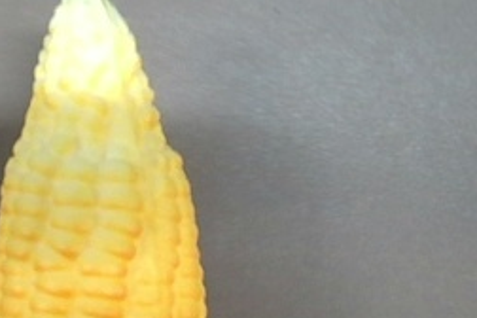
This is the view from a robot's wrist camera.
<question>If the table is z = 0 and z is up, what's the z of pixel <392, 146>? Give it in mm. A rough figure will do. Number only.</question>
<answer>0</answer>
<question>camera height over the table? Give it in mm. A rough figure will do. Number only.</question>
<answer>184</answer>
